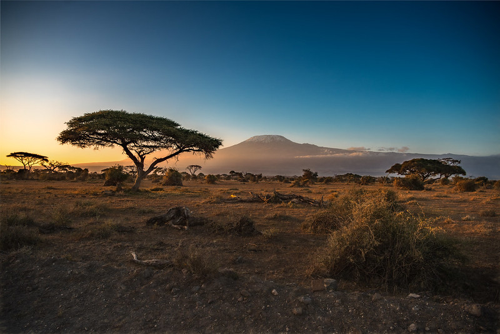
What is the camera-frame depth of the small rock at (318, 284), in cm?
380.9
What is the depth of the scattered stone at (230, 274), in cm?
416.0
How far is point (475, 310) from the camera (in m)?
3.010
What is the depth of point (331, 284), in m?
3.809
